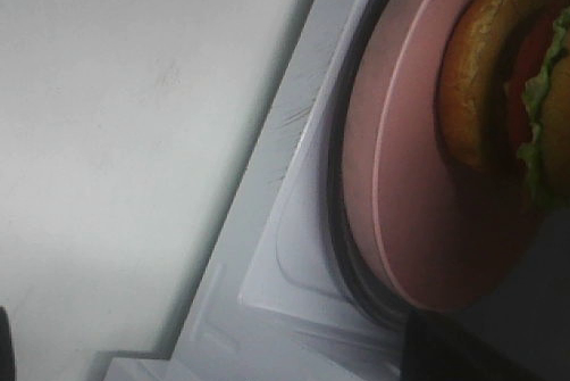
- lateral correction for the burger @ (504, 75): Right.
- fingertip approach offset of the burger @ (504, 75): 20.1 centimeters.
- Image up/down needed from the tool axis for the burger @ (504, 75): Up.
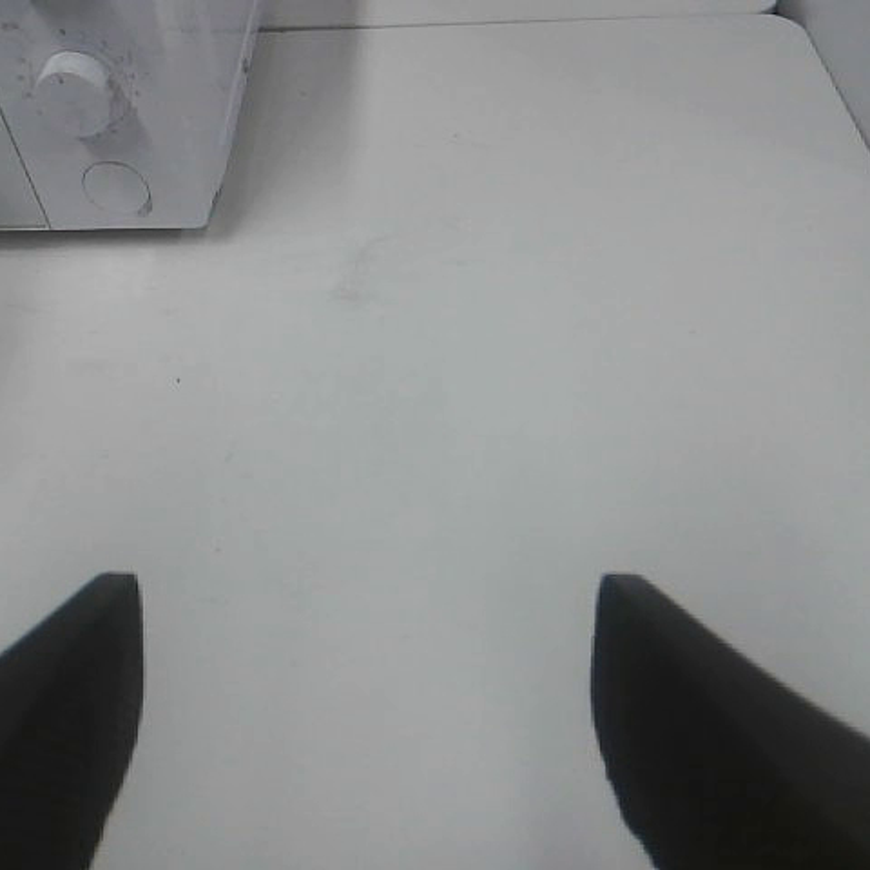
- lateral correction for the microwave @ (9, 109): Left.
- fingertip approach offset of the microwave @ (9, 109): 38.9 centimeters.
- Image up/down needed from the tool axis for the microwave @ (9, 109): Up.
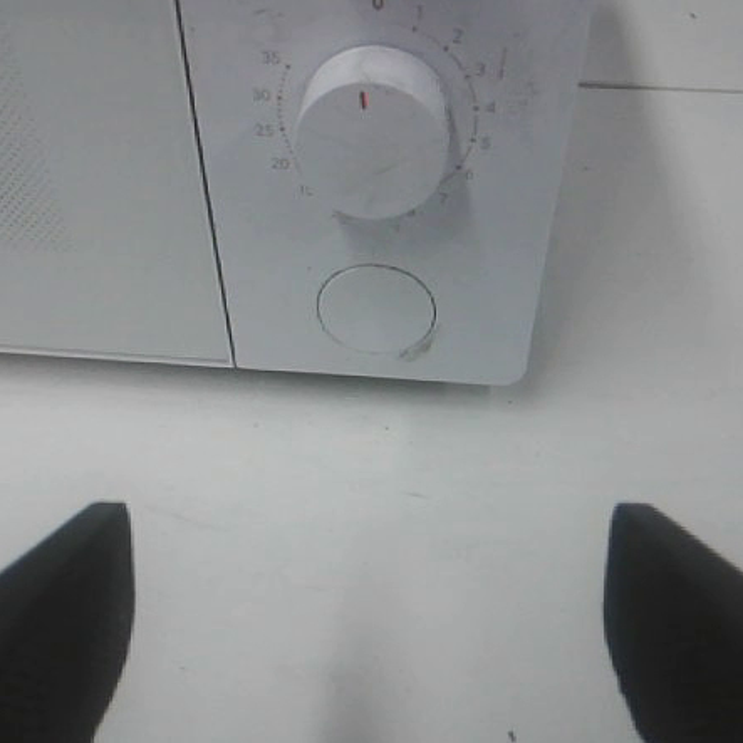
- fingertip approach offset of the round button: 13.5 centimeters.
